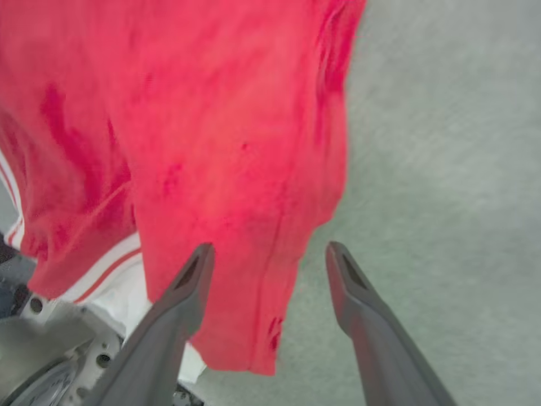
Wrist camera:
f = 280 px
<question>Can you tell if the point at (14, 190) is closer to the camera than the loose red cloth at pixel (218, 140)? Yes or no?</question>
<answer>No.</answer>
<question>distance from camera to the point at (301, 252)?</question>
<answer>6.4 inches.</answer>
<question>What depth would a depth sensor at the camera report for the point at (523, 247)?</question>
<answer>6.0 inches.</answer>
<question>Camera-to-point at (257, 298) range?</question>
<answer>6.6 inches.</answer>
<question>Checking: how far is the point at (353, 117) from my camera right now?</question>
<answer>6.1 inches.</answer>
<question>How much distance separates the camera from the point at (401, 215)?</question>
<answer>6.1 inches.</answer>
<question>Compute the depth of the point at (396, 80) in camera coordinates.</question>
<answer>6.0 inches.</answer>
